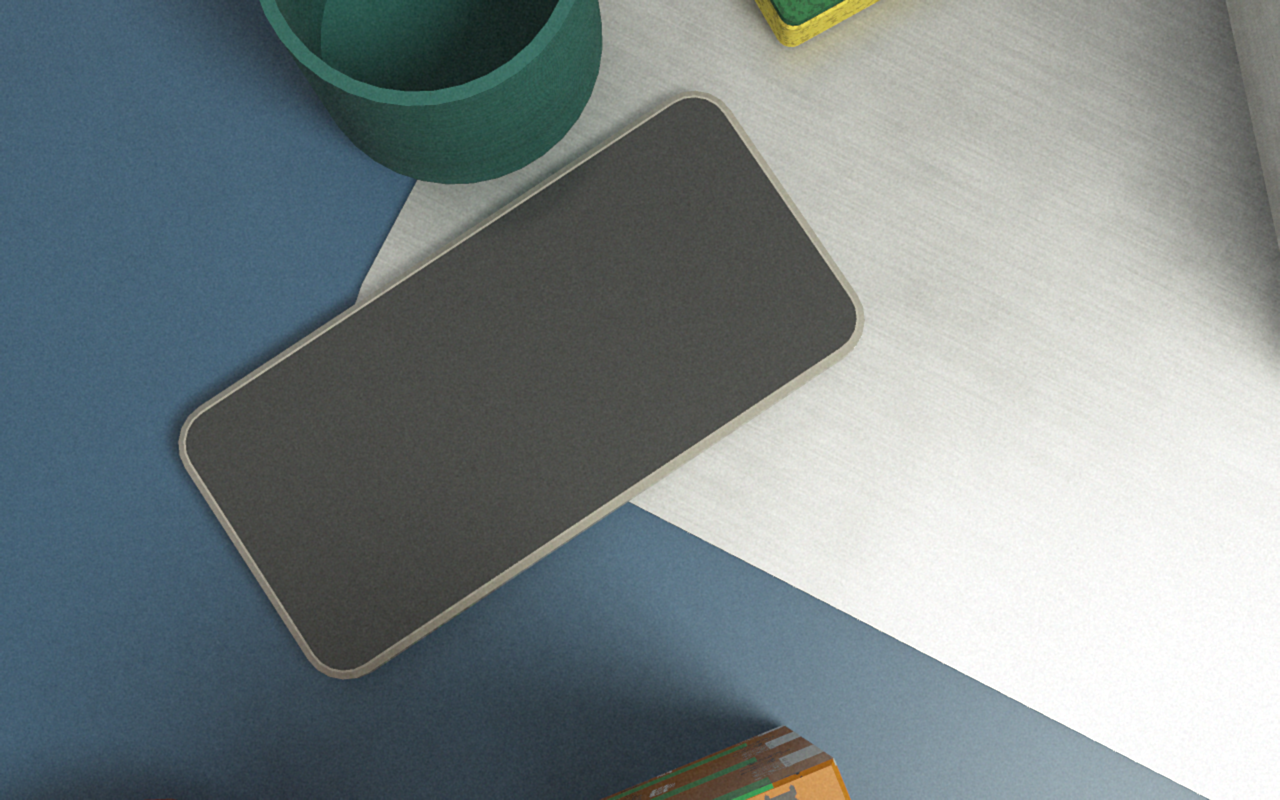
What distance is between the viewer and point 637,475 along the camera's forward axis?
1.765 ft

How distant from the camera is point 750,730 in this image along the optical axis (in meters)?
0.54

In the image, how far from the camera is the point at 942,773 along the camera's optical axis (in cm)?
53.9

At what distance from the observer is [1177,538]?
0.54 metres

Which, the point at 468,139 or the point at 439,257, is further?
the point at 439,257

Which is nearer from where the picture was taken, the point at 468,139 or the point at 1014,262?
the point at 468,139

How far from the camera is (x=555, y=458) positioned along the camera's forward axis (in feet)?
1.77

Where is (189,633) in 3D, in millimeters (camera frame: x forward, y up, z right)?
(547, -55, -107)

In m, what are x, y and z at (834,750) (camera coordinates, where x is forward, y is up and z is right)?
(0.541, -0.082, 0.045)

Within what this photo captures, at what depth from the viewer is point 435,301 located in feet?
1.78

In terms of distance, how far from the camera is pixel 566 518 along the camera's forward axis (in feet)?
1.76

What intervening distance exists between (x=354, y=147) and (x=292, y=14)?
0.05 metres

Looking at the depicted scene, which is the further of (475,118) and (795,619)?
(795,619)

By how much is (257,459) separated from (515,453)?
6.0cm

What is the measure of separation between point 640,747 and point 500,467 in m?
0.07

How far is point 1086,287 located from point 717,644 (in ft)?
0.40

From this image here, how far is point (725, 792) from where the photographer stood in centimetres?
36.7
